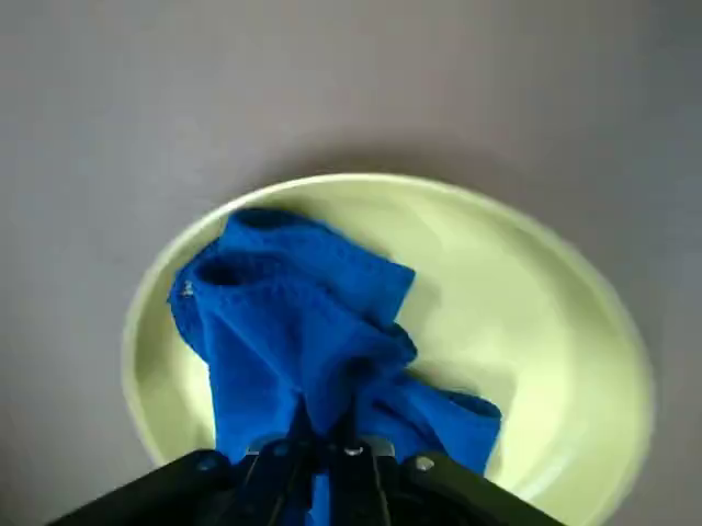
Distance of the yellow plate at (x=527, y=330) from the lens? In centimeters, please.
~16.7 cm

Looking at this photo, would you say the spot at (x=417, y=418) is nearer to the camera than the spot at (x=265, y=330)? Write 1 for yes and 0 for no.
0

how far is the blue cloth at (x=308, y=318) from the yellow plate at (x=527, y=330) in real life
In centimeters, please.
~8.6 cm

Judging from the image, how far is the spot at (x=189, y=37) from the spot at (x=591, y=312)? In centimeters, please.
~16.9 cm

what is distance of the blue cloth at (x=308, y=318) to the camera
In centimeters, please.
~15.0 cm

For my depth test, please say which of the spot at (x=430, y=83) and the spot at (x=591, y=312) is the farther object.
the spot at (x=591, y=312)

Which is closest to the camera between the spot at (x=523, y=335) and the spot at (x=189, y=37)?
the spot at (x=189, y=37)

